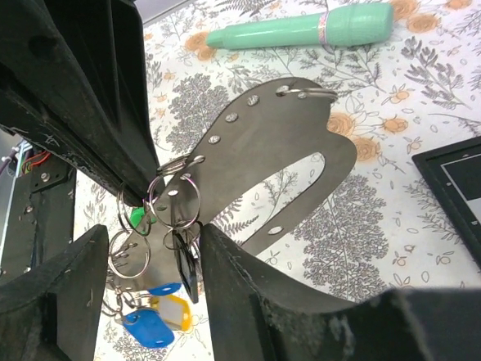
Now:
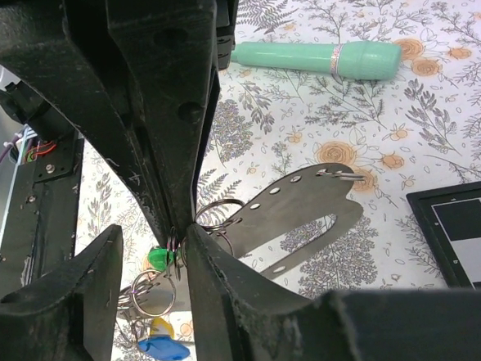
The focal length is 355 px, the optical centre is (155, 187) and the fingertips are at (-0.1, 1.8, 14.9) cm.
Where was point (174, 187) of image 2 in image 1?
[93, 137]
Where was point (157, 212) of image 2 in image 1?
[96, 169]
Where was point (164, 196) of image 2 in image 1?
[91, 150]
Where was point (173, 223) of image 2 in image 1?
[120, 178]
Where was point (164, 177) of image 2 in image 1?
[75, 129]
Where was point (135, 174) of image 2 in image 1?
[48, 136]
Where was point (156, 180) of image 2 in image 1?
[71, 135]
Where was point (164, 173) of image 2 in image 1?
[73, 126]
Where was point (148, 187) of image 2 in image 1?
[69, 146]
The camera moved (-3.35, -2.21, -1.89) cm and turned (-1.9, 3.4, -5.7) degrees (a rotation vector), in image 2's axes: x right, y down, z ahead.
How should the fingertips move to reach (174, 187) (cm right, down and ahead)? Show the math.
In image 1: (93, 137)
Lens distortion: small
Corrected for the turn = (93, 137) rotated by (1.9, -3.4, 5.7) degrees = (77, 117)
Parallax in x = 77 - 174 = -97 px
Pixels from centre = 77 - 155 = -78 px
Depth = (focal length × move right - pixels from centre × move ahead) / parallax = (355 × (-3.35) - (-78) × (-1.89)) / (-97) = (-1189.25 - 147.42) / (-97) = -1336.67 / (-97) = 13.8 cm
Right of the camera = (x - centre x) × depth / focal length = (174 - 155) × 13.8 / 355 = 0.7 cm
Down from the camera = (y - centre y) × depth / focal length = (187 - 187) × 13.8 / 355 = 0.0 cm
Offset = (right, down, depth) - fingertips = (0.7, 0.0, 13.8) - (-0.1, 1.8, 14.9) = (0.8, -1.8, -1.1) cm
Between the fingers? no
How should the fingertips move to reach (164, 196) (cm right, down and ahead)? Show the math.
In image 1: (91, 150)
Lens distortion: small
Corrected for the turn = (91, 150) rotated by (1.9, -3.4, 5.7) degrees = (73, 130)
Parallax in x = 73 - 164 = -91 px
Pixels from centre = 73 - 155 = -82 px
Depth = (focal length × move right - pixels from centre × move ahead) / parallax = (355 × (-3.35) - (-82) × (-1.89)) / (-91) = (-1189.25 - 154.98) / (-91) = -1344.23 / (-91) = 14.8 cm
Right of the camera = (x - centre x) × depth / focal length = (164 - 155) × 14.8 / 355 = 0.4 cm
Down from the camera = (y - centre y) × depth / focal length = (196 - 187) × 14.8 / 355 = 0.4 cm
Offset = (right, down, depth) - fingertips = (0.4, 0.4, 14.8) - (-0.1, 1.8, 14.9) = (0.5, -1.4, -0.1) cm
Between the fingers? maybe
